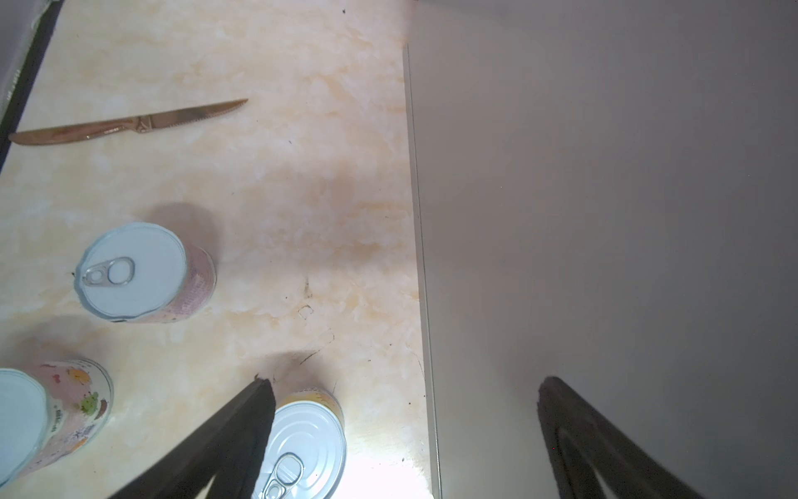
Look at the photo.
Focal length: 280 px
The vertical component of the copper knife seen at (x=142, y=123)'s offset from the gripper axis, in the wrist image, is 2.1 inches up.
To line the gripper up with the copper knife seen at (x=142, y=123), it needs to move 11.3 inches left.
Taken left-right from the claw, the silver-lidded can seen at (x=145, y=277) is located 8.0 inches left.
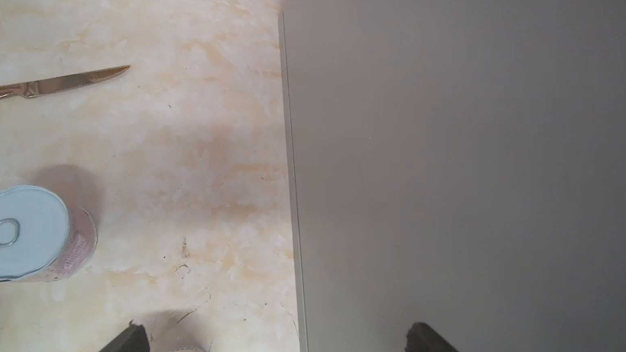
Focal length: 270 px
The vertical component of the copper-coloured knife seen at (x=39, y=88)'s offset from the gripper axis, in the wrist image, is 1.6 inches up.
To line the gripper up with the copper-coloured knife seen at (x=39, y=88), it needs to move 10.8 inches left.
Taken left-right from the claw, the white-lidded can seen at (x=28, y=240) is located 7.9 inches left.
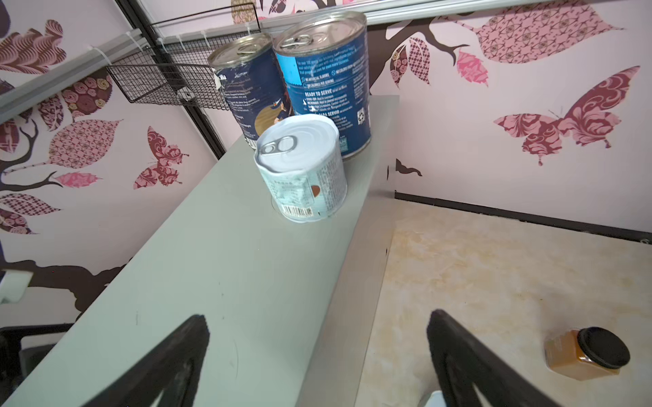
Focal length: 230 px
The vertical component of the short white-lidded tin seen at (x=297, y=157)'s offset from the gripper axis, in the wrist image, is 1.2 inches up.
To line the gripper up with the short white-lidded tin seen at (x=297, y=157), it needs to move 0.5 inches left.
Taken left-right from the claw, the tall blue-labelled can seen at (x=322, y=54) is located 0.3 inches right.
